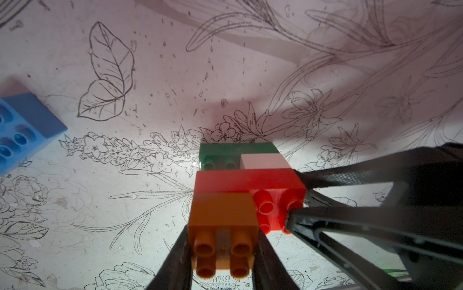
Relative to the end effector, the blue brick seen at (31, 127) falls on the left.
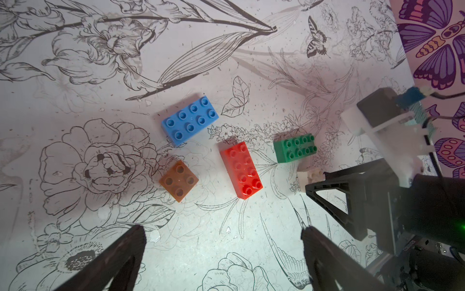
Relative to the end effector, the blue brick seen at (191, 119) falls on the left.
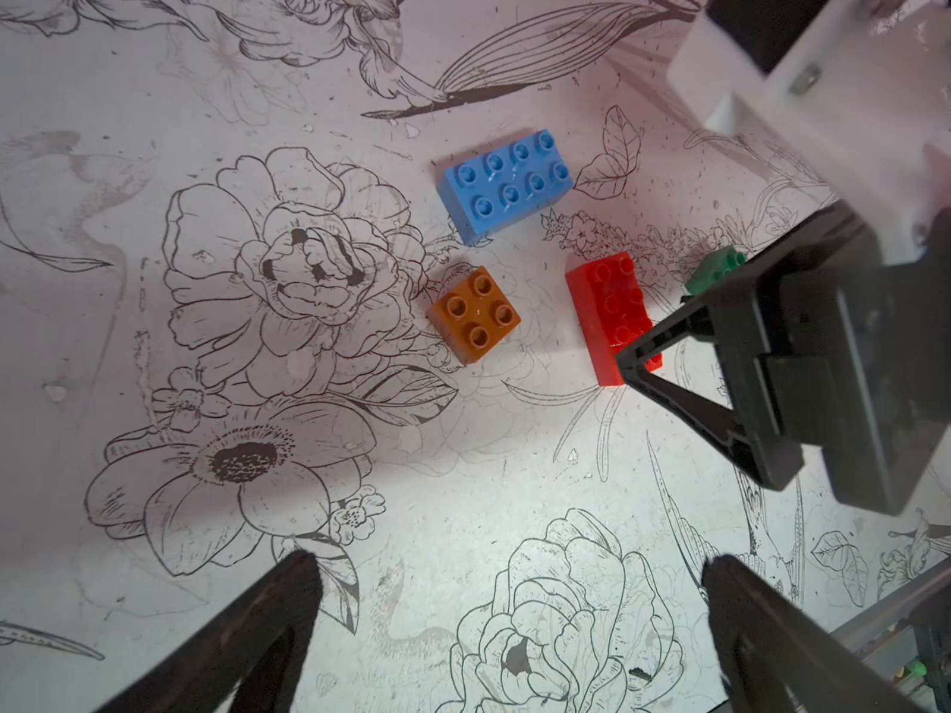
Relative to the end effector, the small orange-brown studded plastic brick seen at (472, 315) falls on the left.
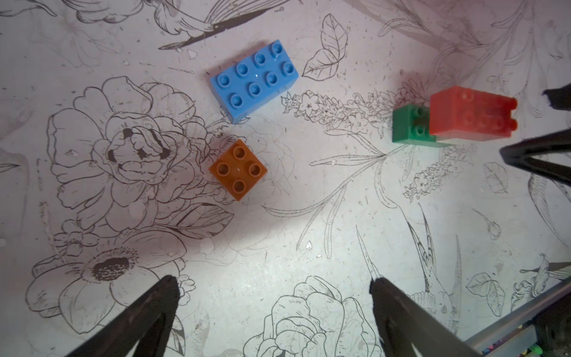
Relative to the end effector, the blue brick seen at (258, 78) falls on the left.
